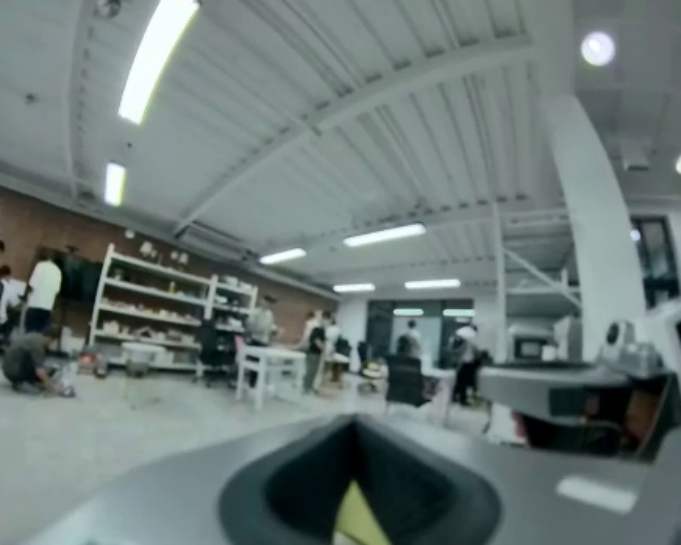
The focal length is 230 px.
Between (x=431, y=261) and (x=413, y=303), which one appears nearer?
(x=431, y=261)

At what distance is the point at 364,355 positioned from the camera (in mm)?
4721

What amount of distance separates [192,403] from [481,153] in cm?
423.4

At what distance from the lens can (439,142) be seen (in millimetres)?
1980

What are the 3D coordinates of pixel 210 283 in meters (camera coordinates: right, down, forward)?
(-2.515, 0.173, 4.226)

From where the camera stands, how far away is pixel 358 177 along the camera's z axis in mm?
2654

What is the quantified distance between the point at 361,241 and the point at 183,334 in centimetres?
354.4

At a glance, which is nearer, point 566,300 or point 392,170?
point 566,300

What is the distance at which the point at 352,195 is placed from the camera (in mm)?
3021

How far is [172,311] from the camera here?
3.892 meters

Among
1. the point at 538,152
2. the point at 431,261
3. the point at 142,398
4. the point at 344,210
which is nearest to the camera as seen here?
the point at 538,152

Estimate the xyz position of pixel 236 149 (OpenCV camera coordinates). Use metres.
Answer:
(-1.113, -1.346, 2.319)

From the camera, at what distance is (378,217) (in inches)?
135.66

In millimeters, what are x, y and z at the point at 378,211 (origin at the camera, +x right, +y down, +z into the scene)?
(536, -870, 3283)

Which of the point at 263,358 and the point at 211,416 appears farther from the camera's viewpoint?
the point at 263,358

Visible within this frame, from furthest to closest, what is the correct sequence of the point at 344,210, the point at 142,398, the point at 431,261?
1. the point at 431,261
2. the point at 344,210
3. the point at 142,398

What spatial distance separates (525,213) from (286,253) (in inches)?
148.43

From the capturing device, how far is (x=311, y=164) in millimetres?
2529

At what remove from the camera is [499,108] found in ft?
4.823

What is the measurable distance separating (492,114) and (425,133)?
1.952 ft

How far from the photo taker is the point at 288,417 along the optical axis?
255.5cm

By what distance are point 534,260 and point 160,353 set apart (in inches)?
209.23

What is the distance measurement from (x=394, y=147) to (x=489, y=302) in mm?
4484
